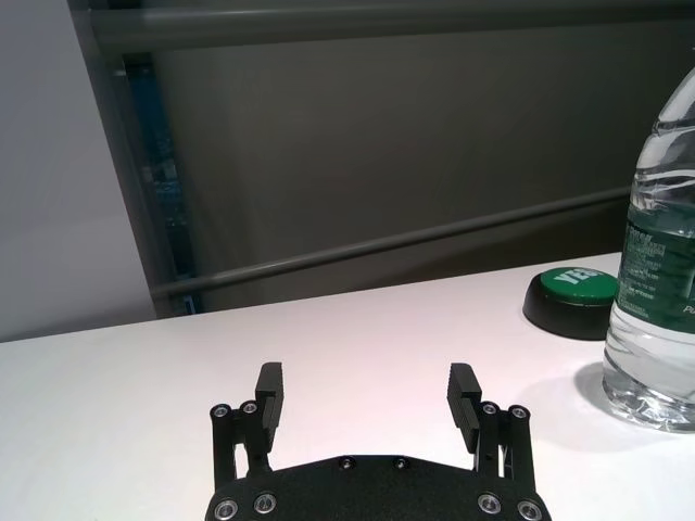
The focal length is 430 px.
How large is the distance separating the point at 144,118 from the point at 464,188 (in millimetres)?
697

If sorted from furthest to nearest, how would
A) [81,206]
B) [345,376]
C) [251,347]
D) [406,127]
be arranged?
1. [406,127]
2. [81,206]
3. [251,347]
4. [345,376]

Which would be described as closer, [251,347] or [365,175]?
[251,347]

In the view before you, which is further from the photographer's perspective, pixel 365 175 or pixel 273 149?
pixel 365 175

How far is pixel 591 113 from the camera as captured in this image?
1046mm

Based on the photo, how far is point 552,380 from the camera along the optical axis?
31.2 centimetres

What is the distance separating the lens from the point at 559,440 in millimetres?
260

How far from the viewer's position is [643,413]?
0.264 metres

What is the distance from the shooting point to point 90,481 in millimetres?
262

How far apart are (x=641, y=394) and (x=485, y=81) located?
0.841 m

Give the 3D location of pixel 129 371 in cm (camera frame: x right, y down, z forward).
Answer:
(-18.8, 9.9, 37.2)

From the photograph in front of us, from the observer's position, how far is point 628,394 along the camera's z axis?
0.266 m

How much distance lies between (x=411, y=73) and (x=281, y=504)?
915 millimetres

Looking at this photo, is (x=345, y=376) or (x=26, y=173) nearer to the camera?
(x=345, y=376)

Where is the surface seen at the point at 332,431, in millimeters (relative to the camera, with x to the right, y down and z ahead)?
(-8, 115, 285)

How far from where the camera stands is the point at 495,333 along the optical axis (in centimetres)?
37.8

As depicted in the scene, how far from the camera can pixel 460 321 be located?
1.318ft

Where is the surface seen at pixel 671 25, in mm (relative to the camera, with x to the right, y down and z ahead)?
(802, -574, 1035)

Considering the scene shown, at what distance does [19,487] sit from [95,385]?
101 mm

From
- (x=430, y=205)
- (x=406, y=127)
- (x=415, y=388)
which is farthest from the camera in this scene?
(x=430, y=205)

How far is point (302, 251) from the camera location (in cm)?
93.6

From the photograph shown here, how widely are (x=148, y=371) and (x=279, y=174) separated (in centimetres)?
56.7

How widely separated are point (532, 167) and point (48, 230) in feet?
3.296
